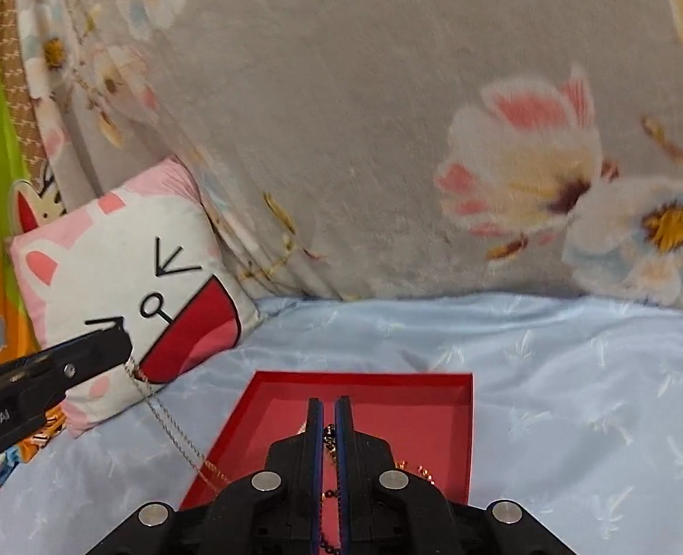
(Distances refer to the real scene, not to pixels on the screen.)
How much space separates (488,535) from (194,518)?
0.065m

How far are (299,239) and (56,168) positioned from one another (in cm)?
46.8

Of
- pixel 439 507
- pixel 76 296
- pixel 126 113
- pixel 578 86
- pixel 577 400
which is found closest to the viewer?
pixel 439 507

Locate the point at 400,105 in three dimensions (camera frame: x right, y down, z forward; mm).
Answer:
(57, -168, 321)

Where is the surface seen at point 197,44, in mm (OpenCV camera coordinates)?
(-165, -283, 343)

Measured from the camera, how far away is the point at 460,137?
0.319 metres

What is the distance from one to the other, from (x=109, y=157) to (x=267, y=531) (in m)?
0.693

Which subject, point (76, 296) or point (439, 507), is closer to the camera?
point (439, 507)

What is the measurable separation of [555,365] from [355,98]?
1.105ft

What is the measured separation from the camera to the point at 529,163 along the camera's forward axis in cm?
30.5

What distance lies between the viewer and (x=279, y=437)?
366 mm

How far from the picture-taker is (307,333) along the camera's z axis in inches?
19.28

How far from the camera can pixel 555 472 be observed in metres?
0.246

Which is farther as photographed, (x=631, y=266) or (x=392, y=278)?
(x=392, y=278)

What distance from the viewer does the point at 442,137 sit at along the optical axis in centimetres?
32.8

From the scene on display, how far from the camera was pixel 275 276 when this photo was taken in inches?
23.20

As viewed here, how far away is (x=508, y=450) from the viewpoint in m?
0.284

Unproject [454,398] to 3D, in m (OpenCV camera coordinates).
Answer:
(0.116, 0.121, 0.343)

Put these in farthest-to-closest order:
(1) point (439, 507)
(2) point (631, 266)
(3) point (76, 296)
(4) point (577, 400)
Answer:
(3) point (76, 296)
(2) point (631, 266)
(4) point (577, 400)
(1) point (439, 507)

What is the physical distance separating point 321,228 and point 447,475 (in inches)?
13.08

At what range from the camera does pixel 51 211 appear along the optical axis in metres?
0.498

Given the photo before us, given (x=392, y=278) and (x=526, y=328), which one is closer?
(x=526, y=328)

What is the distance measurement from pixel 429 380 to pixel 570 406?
15.1cm
